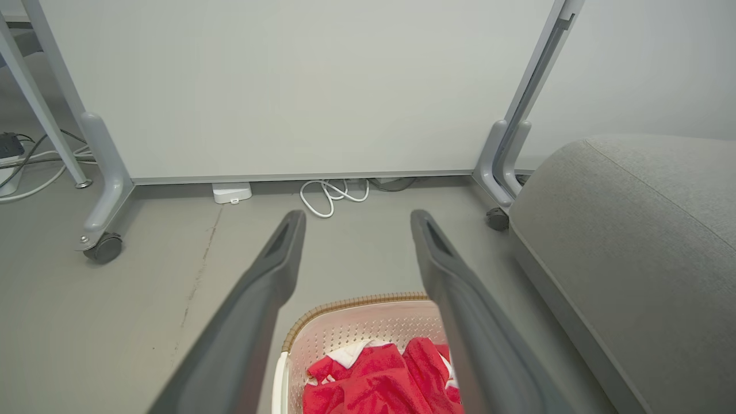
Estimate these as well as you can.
- estimated depth of point column 540, row 250: 528 mm
- point column 549, row 16 distance from viewpoint: 595 mm
- far object point column 72, row 391 vs point column 259, row 80: point column 259, row 80
- point column 90, row 321 depth: 463 mm
- point-to-point distance point column 540, row 250–point column 145, row 393: 702 mm
- more distant: point column 145, row 393 or point column 282, row 65: point column 282, row 65
